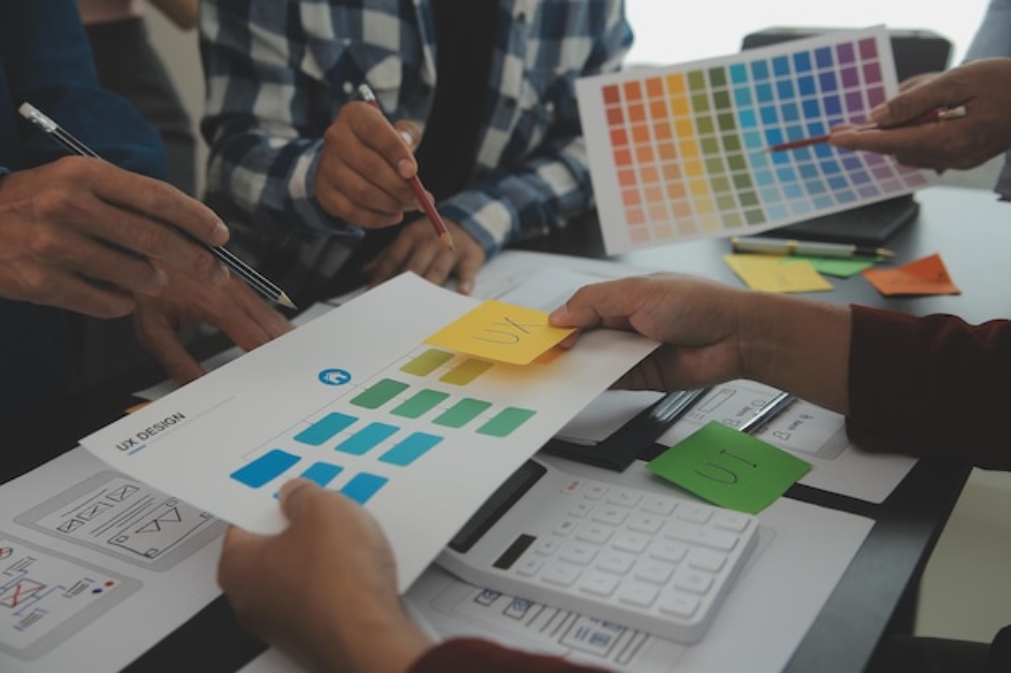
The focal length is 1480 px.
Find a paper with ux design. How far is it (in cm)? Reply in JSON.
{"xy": [367, 420], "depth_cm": 85.6}
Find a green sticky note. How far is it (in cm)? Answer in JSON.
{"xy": [730, 468], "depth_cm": 87.3}
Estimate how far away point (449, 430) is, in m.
0.838
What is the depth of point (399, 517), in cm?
76.9
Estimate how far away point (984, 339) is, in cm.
90.5
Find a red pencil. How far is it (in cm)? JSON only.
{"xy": [874, 126], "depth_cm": 118.8}
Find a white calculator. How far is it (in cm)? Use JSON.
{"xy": [604, 551], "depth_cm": 78.8}
